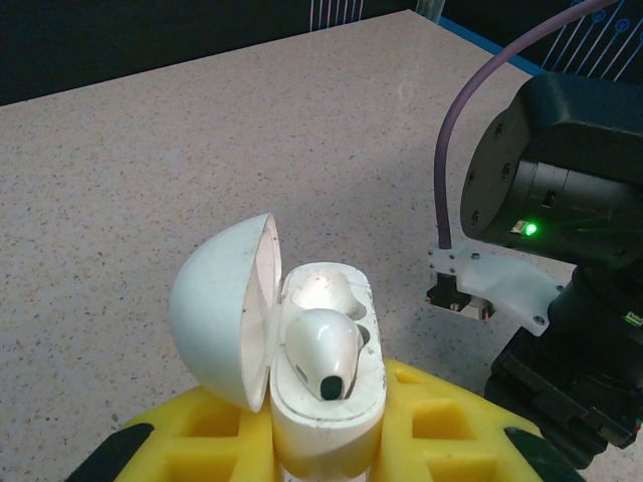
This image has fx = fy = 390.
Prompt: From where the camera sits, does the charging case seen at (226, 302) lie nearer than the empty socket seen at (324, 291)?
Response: Yes

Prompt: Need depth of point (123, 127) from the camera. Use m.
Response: 0.443 meters

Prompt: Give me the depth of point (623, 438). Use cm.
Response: 17.8 centimeters

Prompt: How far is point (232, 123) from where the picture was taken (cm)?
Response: 46.8 centimeters

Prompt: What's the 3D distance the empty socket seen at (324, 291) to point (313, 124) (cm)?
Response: 42.6 centimeters

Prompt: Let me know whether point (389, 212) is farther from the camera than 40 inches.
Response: No

